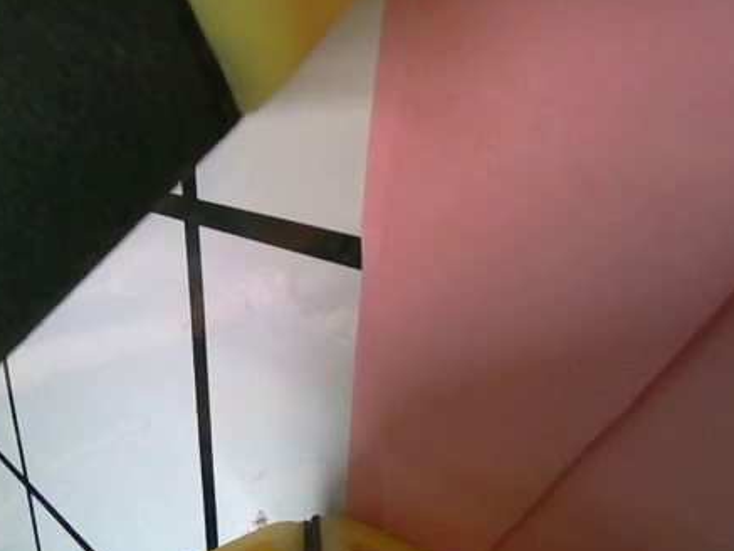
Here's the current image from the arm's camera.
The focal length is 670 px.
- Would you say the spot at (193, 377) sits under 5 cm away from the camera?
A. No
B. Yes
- A
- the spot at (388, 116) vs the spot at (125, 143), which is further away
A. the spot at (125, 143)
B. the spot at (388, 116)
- B
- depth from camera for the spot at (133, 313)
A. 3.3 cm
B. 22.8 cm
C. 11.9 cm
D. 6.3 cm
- C
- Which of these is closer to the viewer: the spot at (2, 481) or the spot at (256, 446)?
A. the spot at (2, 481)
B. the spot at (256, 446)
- B
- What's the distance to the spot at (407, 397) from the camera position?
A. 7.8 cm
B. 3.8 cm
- A
